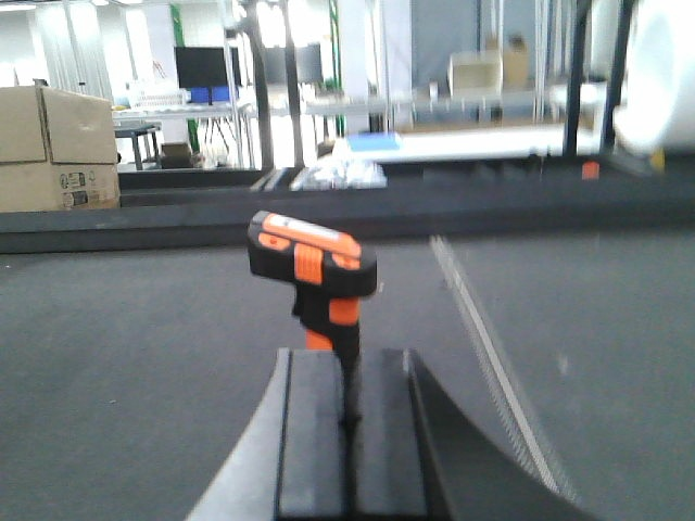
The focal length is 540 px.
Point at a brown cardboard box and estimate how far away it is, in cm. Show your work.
Location: (57, 132)
Endpoints: (59, 91), (59, 208)
Span in the image = 208 − 91 = 117 px
True span ≈ 21.5 cm
Distance = focal length × true span / span in the image = 540 × 21.5 / 117 = 99.2 cm
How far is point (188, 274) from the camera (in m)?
0.845
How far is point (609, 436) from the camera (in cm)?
44.1
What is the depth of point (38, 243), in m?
0.967
